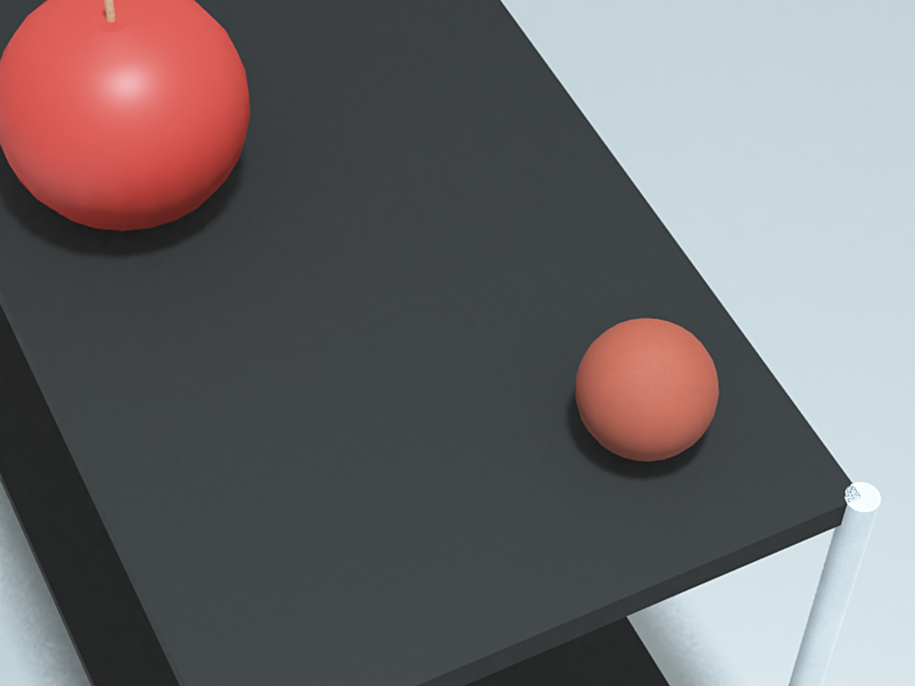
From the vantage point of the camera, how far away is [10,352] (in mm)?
899

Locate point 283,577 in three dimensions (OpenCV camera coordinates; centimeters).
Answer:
(-4.7, 6.3, 58.7)

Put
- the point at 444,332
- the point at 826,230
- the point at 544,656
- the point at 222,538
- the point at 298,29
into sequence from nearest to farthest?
1. the point at 222,538
2. the point at 444,332
3. the point at 298,29
4. the point at 544,656
5. the point at 826,230

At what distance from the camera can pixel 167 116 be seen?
2.016 ft

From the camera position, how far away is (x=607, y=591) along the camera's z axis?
587 millimetres

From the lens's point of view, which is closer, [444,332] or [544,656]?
[444,332]

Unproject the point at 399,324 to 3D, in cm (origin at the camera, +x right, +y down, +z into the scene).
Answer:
(-1.7, -0.5, 64.2)

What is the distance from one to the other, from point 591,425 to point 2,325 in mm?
386

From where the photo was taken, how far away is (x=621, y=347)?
1.938ft

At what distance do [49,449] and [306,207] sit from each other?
0.807 feet

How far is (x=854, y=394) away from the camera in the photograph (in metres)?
0.910

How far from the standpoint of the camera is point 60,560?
837mm

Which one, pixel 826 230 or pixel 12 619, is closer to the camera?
pixel 12 619

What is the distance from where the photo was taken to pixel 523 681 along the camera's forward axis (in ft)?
2.655

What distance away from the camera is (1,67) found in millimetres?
632

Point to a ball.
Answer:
[647, 389]

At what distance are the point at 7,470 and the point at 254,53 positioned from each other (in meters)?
0.238

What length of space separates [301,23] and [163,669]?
251mm
